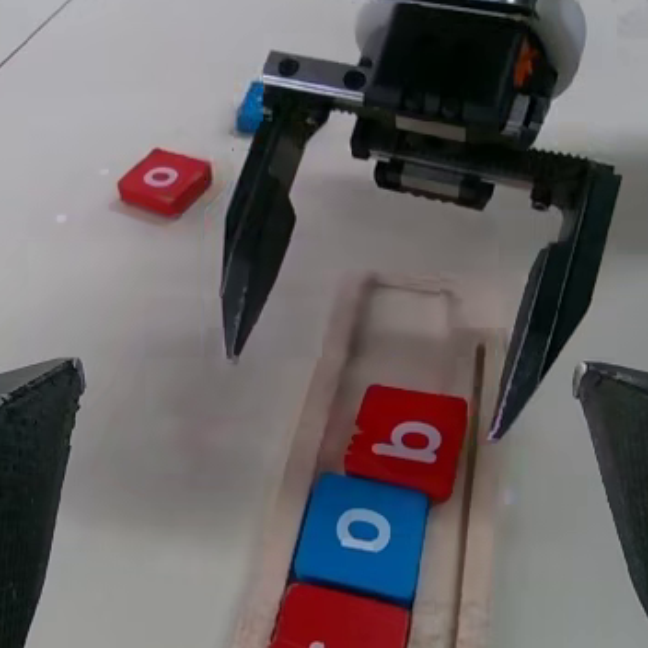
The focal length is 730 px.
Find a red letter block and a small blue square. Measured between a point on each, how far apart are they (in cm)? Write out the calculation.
Red letter block: pixel (407, 442), depth ≈ 20.8 cm
Small blue square: pixel (363, 531), depth ≈ 19.2 cm
Offset in the image plane ≈ 2.6 cm
Depth offset = 20.8 − 19.2 = 1.6 cm
Distance = √(offset in the image plane² + depth offset²) = √(2.6² + 1.6²) = 3.1 cm
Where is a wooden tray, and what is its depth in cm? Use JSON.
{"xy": [400, 332], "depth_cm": 24.6}
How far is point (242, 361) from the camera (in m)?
0.241
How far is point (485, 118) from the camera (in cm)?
17.1
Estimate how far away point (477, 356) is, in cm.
23.7
